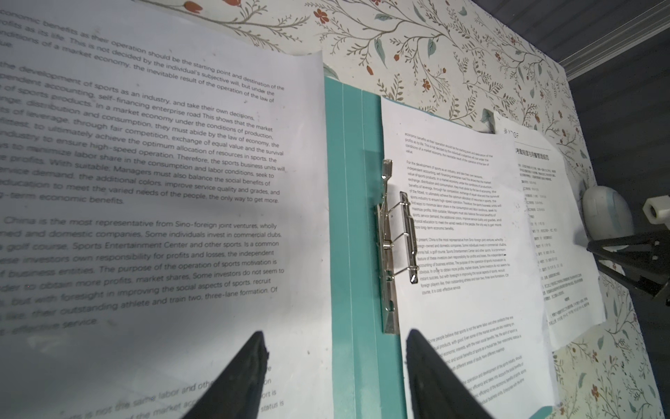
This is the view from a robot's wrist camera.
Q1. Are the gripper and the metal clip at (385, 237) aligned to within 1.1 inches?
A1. no

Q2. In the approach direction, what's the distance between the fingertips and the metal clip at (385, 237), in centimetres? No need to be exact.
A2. 10 centimetres.

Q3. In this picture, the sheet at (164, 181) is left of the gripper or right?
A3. Left!

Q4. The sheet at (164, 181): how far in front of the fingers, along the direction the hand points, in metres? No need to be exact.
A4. The sheet at (164, 181): 0.07 metres.

